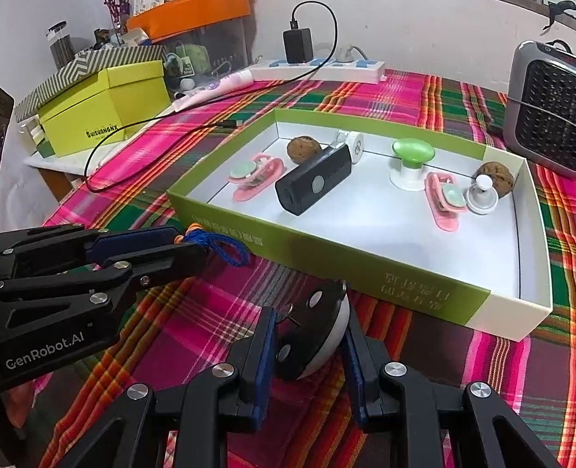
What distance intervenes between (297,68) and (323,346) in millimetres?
474

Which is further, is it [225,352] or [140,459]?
[225,352]

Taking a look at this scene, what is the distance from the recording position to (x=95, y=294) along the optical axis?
84mm

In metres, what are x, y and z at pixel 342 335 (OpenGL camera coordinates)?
(0.019, -0.035, -0.094)

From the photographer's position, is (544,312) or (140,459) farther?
(544,312)

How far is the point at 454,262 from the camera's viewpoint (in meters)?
0.15

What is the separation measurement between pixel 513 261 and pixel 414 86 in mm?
356

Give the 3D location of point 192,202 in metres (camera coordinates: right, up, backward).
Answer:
(-0.061, 0.020, -0.174)

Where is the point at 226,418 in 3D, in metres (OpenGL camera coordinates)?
(-0.017, -0.050, -0.064)

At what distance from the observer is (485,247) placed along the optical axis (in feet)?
0.51

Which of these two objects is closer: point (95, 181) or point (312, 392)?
point (312, 392)

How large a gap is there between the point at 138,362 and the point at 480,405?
6.68 inches

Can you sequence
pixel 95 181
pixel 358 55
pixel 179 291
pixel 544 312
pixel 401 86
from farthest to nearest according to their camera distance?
pixel 358 55, pixel 401 86, pixel 95 181, pixel 179 291, pixel 544 312

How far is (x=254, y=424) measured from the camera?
0.06m

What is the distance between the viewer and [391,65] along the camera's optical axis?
0.51 meters

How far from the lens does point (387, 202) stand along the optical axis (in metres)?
0.20

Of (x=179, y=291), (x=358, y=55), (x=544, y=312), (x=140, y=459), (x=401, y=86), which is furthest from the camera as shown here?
(x=358, y=55)

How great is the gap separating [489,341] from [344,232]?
114 millimetres

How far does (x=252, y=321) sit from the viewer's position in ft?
0.50

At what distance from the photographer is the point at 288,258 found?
6.43 inches

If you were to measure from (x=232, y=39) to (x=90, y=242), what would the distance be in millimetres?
606

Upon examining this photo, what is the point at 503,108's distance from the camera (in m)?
0.32
